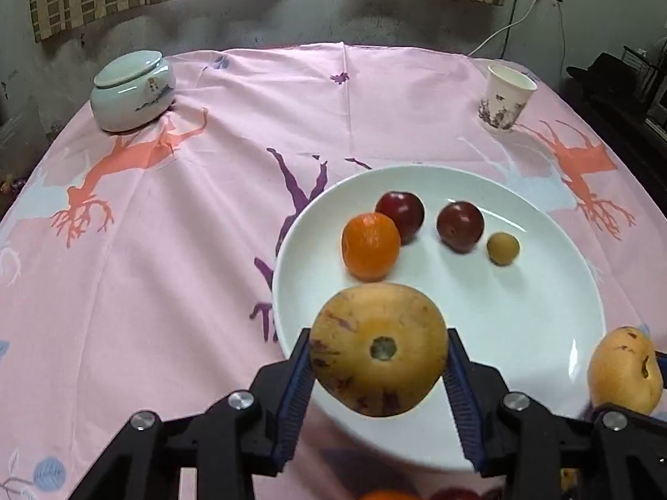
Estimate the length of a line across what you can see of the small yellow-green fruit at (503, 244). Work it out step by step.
Physical size ≈ 2.9 cm
Endpoints: (503, 232), (503, 266)
Size in pixels = 266 − 232 = 34 px
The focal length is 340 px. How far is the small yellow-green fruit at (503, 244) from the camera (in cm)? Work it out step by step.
Distance from the camera = focal length × physical size ÷ size in pixels = 340 × 2.9 ÷ 34 = 29.0 cm
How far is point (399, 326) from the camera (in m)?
0.100
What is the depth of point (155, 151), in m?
0.330
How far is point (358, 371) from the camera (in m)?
0.095
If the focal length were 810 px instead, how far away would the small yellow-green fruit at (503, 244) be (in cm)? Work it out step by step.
Distance from the camera = focal length × physical size ÷ size in pixels = 810 × 2.9 ÷ 34 = 69.1 cm
